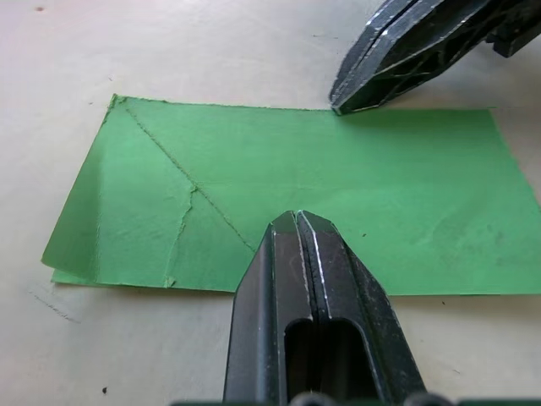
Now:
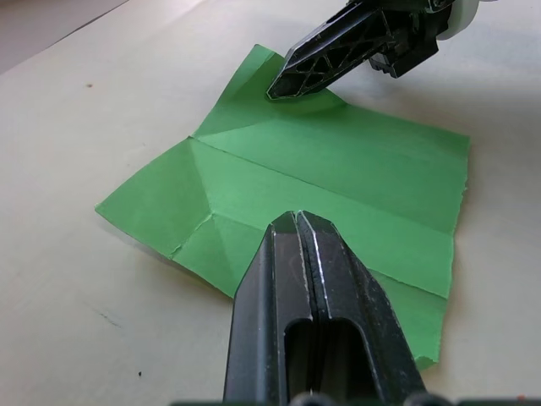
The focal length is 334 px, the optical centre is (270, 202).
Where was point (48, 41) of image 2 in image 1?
out of view
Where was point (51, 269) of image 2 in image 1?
out of view
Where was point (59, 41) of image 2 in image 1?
out of view
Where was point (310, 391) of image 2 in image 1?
on the gripper
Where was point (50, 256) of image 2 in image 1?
out of view
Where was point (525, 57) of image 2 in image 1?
out of view
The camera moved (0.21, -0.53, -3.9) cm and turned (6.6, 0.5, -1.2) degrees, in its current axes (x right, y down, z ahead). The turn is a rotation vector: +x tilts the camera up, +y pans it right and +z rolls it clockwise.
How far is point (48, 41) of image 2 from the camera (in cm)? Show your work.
Same point in image 1: out of view, so can't triangulate
Depth: about 23.6 cm
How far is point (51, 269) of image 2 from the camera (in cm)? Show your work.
Same point in image 1: out of view, so can't triangulate
Depth: about 12.9 cm
